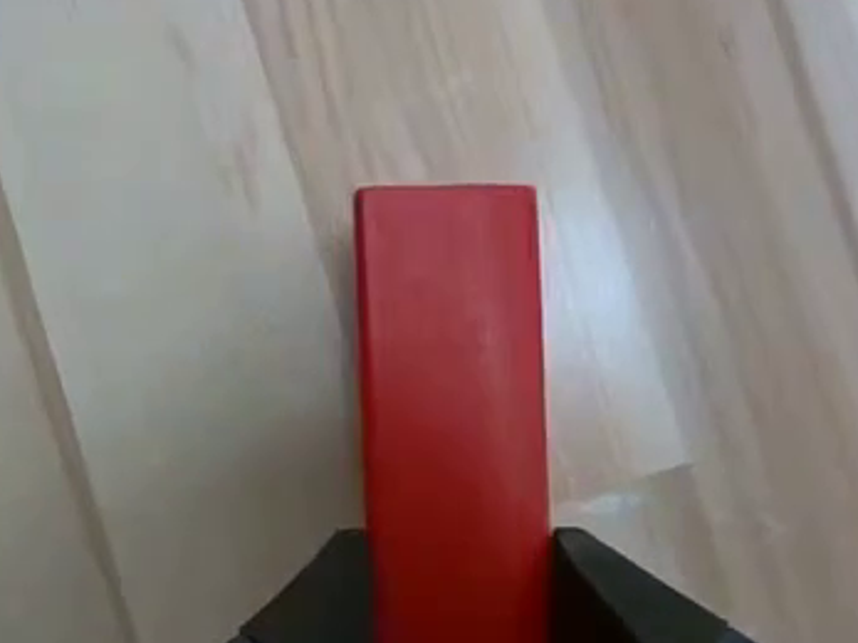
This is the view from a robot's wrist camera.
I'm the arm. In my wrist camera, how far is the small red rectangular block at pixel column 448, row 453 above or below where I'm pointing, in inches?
Measured in the wrist cam image, the small red rectangular block at pixel column 448, row 453's vertical distance from the end effector's aim line is 0.7 inches up.
